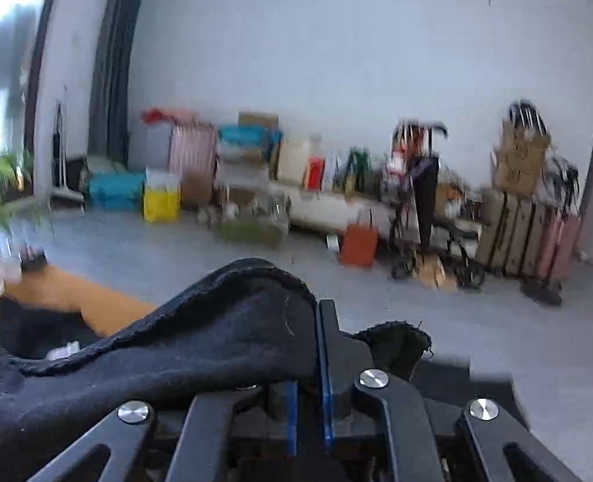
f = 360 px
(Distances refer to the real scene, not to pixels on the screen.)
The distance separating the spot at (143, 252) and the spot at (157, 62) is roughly 1.81 m.
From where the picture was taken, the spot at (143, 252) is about 1.98 m away.
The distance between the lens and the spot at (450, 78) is 2.43 m.
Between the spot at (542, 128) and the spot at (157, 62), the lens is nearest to the spot at (542, 128).
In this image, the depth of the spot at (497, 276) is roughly 2.49 m.
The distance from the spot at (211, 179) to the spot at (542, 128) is 2.62 m.
